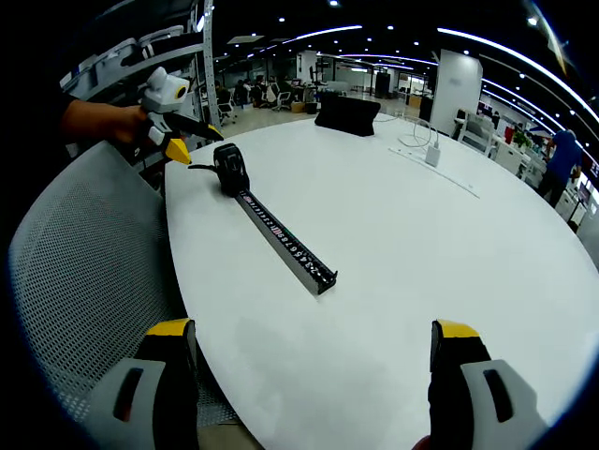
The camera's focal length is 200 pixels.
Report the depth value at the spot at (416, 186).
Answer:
roughly 36.5 cm
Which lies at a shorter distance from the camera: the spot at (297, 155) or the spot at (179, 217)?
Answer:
the spot at (179, 217)
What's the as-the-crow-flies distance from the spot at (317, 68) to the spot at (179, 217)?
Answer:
roughly 637.6 cm
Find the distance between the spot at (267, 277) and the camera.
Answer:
roughly 21.9 cm
